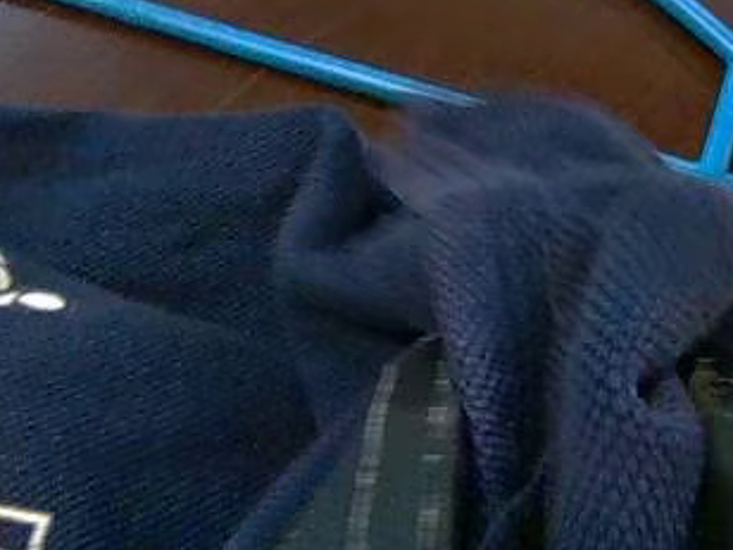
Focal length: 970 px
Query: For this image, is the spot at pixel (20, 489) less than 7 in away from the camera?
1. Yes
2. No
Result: 1.
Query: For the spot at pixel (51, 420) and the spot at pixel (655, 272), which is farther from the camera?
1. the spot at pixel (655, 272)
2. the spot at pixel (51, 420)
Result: 2.
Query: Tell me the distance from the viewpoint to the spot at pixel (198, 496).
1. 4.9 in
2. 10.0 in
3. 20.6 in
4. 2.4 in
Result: 1.
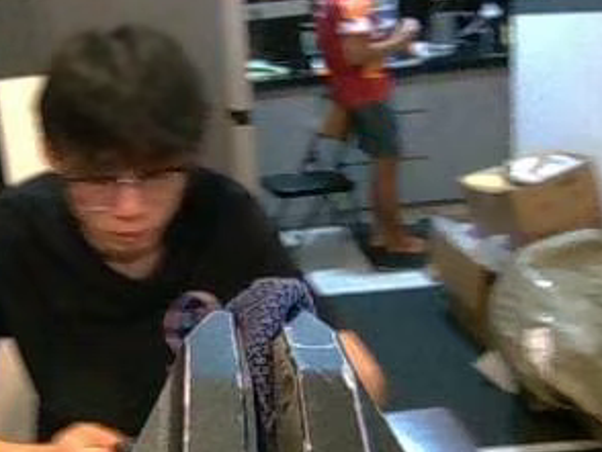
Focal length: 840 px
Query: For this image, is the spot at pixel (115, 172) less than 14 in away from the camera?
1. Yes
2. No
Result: 2.
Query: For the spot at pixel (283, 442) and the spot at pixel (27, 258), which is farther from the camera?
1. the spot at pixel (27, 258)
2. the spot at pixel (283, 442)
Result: 1.
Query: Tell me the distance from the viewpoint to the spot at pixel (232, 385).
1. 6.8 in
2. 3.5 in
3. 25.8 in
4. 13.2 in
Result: 2.
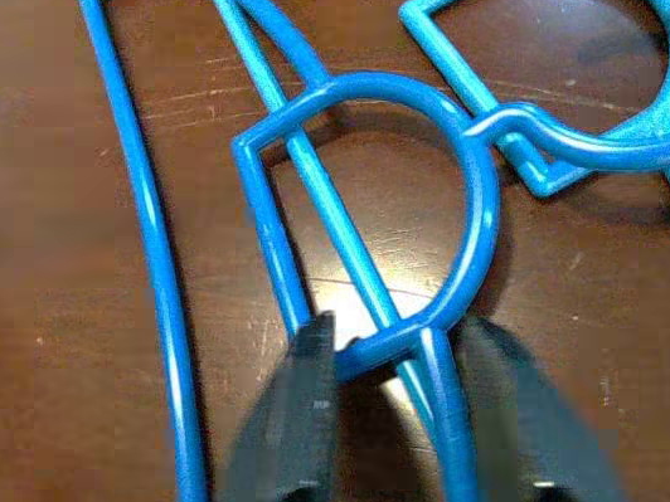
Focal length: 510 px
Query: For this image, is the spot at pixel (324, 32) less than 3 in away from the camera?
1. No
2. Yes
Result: 1.
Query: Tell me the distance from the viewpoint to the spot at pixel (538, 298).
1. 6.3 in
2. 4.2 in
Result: 2.
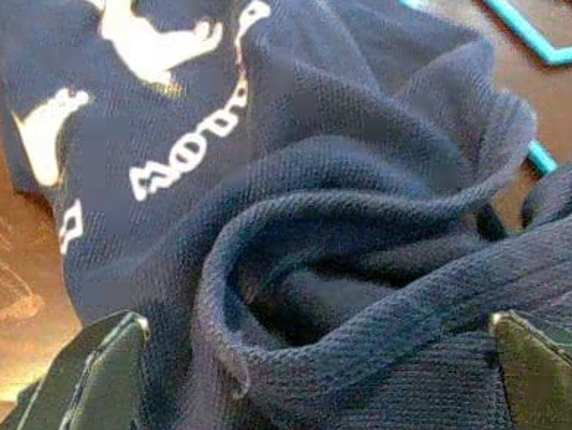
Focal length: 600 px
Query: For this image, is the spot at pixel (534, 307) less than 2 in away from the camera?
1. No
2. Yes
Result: 1.
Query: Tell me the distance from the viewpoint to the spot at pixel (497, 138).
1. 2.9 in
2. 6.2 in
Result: 2.
